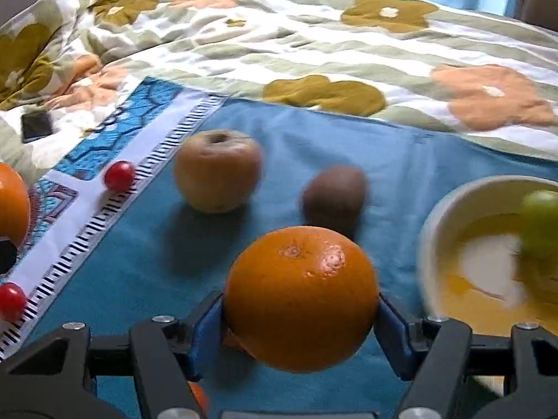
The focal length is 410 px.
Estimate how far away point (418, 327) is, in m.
0.10
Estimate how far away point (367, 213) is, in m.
0.33
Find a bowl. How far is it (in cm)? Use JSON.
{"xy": [489, 198], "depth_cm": 29.9}
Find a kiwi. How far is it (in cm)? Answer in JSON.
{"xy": [333, 200], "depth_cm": 29.9}
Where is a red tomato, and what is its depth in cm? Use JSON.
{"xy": [9, 302], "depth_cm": 25.2}
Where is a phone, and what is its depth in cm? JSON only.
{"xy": [36, 123], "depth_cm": 81.1}
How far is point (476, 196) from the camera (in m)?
0.29
